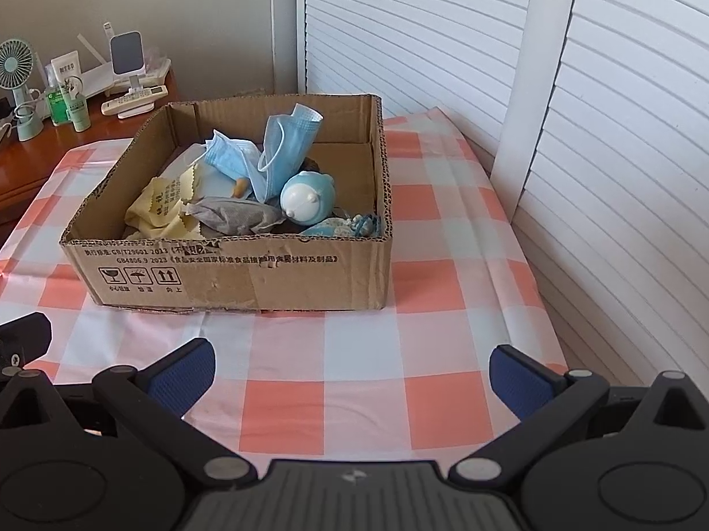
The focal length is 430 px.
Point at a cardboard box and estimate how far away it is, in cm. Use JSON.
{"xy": [271, 270], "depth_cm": 29.3}
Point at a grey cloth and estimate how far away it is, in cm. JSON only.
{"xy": [232, 216], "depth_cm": 33.3}
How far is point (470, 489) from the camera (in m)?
0.058
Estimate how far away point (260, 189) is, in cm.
38.2
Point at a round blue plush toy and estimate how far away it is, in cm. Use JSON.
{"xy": [309, 196], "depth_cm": 34.6}
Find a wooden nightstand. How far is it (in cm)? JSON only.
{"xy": [10, 180], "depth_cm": 56.1}
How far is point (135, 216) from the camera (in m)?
0.362
